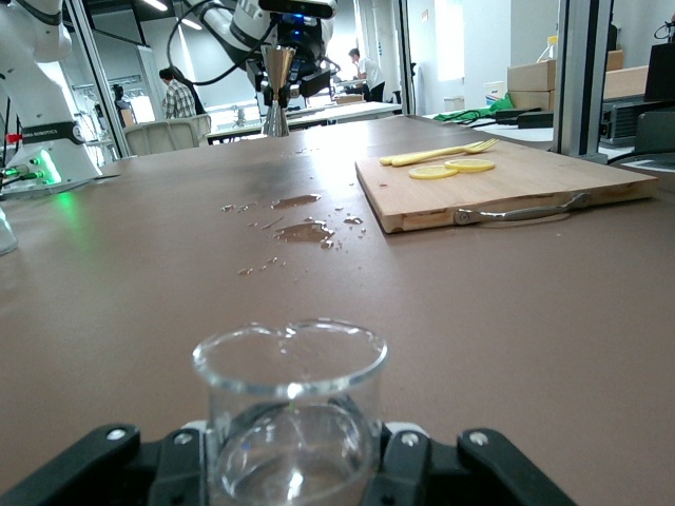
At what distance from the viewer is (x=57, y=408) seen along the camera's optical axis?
19.4 cm

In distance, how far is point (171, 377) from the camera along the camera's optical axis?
20.4 centimetres

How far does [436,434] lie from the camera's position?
0.149 m

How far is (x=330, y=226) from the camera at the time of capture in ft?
1.332

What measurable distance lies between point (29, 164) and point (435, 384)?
112.5cm

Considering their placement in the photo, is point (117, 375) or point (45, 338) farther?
point (45, 338)

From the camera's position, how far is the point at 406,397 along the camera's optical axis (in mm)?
168

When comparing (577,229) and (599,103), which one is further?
(599,103)

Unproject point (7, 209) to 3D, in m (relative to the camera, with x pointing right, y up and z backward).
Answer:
(-0.668, 0.092, -0.813)

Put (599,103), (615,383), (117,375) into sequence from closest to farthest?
(615,383)
(117,375)
(599,103)

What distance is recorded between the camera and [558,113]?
0.518 m

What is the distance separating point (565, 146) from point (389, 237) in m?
0.322

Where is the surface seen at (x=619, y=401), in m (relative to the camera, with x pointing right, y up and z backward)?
(0.104, -0.055, -0.151)

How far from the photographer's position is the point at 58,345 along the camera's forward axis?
25.3 centimetres

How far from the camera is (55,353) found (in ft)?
0.800

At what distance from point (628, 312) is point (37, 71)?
1158 mm

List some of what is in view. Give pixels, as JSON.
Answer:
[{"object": "glass cup", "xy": [290, 406]}]

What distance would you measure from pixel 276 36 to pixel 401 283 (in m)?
0.585
